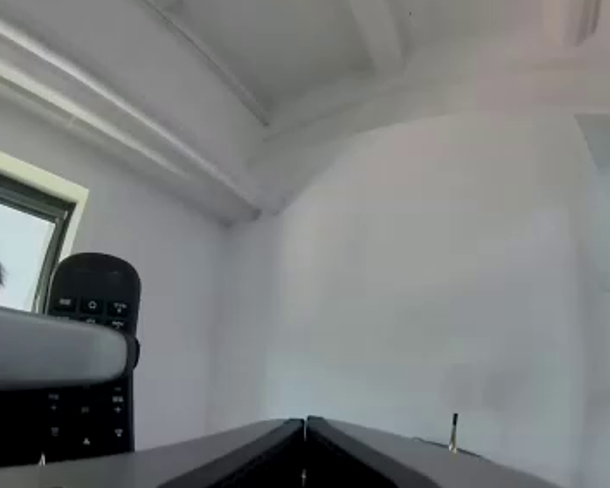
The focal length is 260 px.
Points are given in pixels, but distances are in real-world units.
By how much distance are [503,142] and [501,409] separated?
1.312m

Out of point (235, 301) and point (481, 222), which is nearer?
point (481, 222)

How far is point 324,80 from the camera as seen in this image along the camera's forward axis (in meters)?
2.277

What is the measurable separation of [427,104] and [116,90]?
1817 millimetres

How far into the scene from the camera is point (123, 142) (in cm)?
119.6

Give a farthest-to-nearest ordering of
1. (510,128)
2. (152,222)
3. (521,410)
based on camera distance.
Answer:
1. (152,222)
2. (510,128)
3. (521,410)

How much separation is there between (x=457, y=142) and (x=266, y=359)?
1.660 meters

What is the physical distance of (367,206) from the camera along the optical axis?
1.463 metres

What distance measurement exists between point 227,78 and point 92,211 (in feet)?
5.400

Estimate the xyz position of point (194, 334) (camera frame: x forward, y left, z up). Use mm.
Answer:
(1620, 758, -595)

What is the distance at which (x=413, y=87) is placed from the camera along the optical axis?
1772 mm

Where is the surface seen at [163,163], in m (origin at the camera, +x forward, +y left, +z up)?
(1.382, 0.789, 0.472)

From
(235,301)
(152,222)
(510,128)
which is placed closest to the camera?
(510,128)

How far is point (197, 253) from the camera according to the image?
1763mm

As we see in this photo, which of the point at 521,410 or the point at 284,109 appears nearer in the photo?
the point at 521,410

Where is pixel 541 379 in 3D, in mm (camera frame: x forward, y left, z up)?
(749, -988, -516)

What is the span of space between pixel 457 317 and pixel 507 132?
1045 mm

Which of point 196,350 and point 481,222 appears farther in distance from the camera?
point 196,350

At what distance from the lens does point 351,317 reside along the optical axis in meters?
1.283

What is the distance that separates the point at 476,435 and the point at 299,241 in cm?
138.4

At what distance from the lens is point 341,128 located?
6.413ft

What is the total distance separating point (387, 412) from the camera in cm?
101.7

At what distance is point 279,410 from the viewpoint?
1.288 meters
